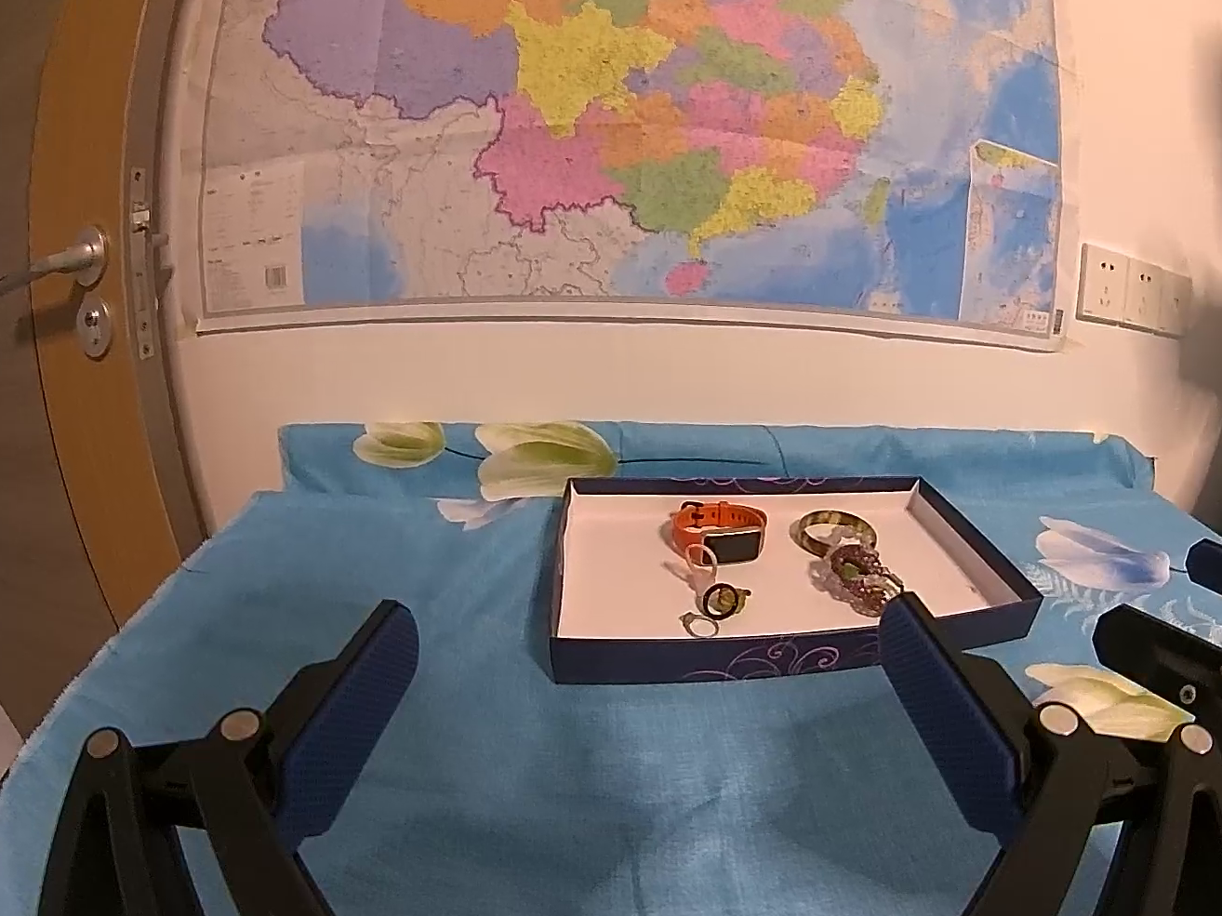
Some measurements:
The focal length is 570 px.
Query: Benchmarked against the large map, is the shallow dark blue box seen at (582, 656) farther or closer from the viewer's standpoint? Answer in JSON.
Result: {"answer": "closer"}
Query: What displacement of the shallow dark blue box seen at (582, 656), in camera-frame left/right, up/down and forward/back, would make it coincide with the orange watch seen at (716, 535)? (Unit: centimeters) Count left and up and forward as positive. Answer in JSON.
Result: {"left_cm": -7.7, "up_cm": 4.3, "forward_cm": 10.7}
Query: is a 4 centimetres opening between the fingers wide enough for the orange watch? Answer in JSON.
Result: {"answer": false}
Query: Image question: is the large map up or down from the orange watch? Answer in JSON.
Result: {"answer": "up"}
